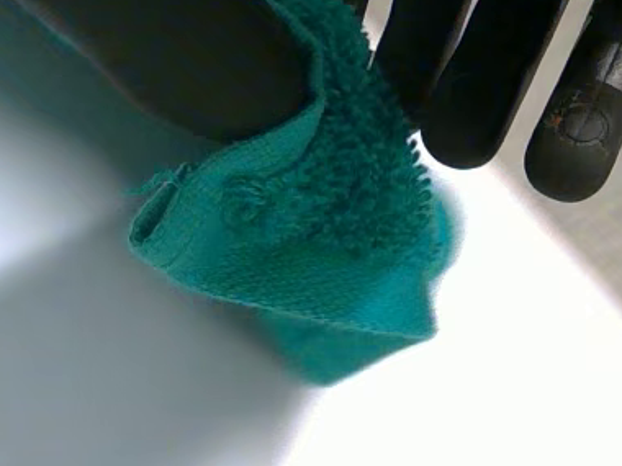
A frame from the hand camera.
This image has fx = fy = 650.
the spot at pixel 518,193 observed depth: 24 inches.
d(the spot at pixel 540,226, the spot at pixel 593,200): 2 inches.
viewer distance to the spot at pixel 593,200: 23 inches.
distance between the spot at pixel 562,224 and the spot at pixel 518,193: 2 inches.
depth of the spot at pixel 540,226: 24 inches.
